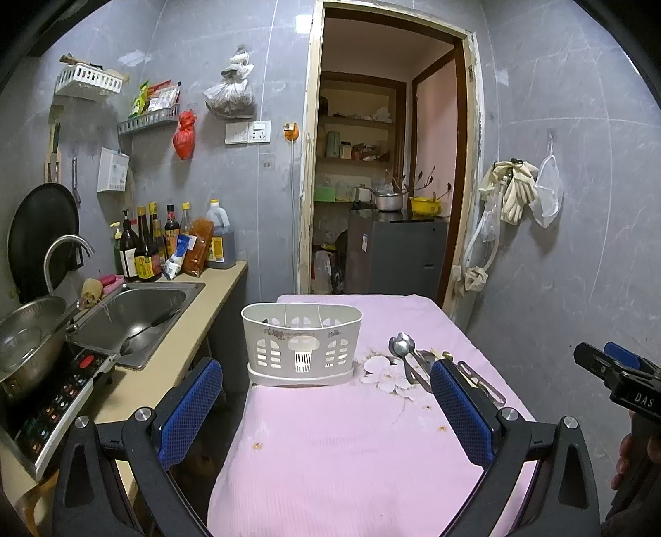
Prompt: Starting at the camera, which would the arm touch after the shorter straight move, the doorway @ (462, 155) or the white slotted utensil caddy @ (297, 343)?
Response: The white slotted utensil caddy

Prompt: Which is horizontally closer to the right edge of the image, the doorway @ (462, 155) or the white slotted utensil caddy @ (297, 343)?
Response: The doorway

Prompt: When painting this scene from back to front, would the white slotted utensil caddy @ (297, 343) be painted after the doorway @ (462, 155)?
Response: Yes

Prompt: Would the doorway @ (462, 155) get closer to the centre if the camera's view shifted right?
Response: Yes

